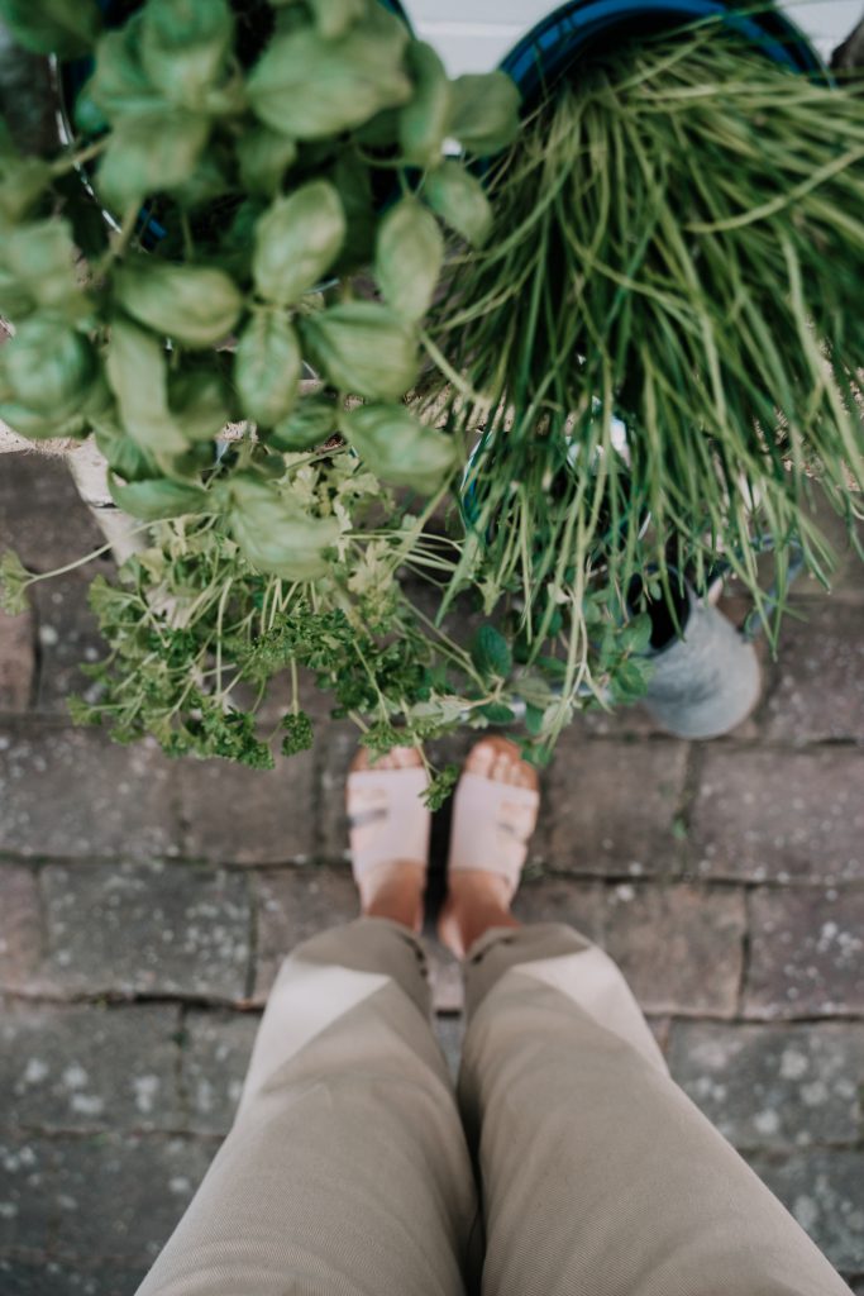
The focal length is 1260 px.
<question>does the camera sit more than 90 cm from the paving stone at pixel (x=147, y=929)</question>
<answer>yes</answer>
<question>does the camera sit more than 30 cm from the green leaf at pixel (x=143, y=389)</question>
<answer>yes</answer>
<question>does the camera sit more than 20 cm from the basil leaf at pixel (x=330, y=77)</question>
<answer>yes</answer>
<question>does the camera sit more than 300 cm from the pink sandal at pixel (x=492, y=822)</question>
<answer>no</answer>
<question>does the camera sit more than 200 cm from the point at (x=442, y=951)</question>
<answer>no</answer>
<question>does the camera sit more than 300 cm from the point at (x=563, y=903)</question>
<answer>no</answer>
